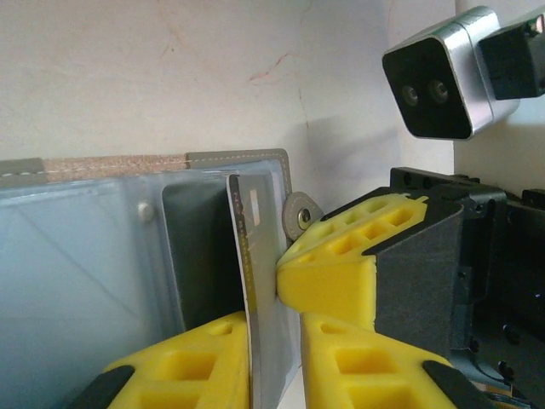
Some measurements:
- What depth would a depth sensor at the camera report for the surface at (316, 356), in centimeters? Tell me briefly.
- It's roughly 6.7 centimeters from the lens.
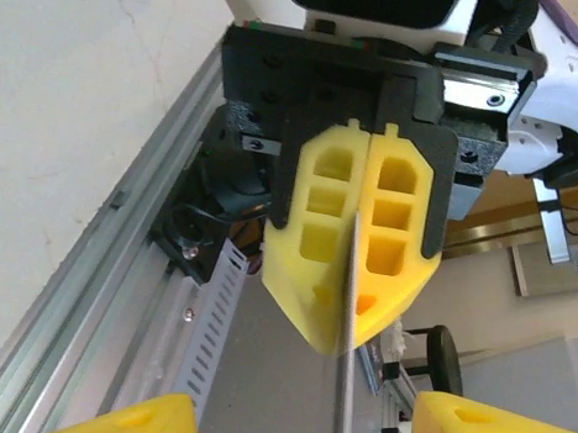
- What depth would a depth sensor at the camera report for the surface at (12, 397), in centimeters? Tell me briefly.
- It's roughly 24.8 centimeters from the lens.
